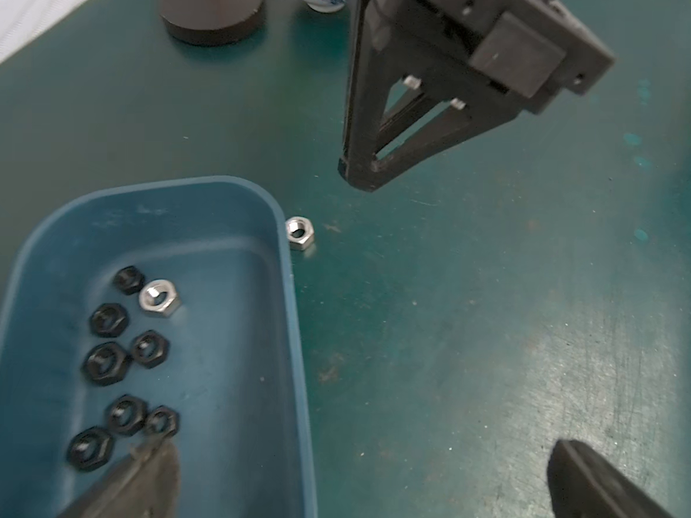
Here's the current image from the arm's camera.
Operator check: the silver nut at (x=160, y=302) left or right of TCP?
Left.
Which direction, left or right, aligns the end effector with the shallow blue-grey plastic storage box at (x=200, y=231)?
Left.
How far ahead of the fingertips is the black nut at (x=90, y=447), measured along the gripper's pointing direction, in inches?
4.0 in.
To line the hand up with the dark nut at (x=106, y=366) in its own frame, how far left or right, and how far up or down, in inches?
6.9 in left; 4.1 in down.
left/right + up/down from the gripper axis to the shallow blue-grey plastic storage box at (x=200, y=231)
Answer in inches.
5.0 in left; 1.7 in down.
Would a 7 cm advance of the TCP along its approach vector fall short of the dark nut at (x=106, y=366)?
Yes.
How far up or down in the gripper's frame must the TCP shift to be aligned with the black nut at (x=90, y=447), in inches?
5.1 in down.
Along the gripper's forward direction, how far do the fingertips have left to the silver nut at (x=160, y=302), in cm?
17.8 cm.
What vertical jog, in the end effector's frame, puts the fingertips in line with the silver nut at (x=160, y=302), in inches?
3.2 in down.
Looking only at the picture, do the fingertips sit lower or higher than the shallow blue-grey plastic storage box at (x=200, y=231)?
Lower.
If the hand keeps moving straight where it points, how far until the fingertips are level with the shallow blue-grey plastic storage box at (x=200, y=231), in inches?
8.4 in.
